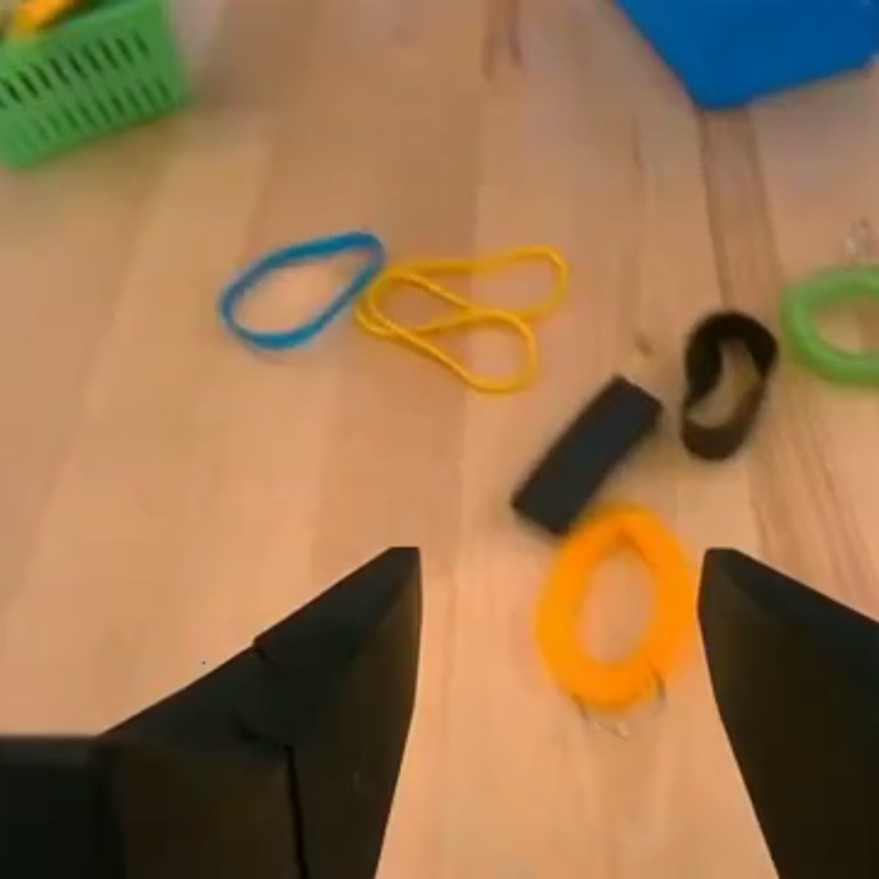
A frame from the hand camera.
Give the depth of the green tray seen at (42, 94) relative to the camera.
(A) 15.5 centimetres (B) 33.6 centimetres
(B)
For the green tray, give the up-or-down offset from the gripper's boresight in the wrist image.
(A) up 8.3 centimetres (B) down 8.3 centimetres
(A)
Do we move right or left to line up with the green tray?
(A) right (B) left
(B)
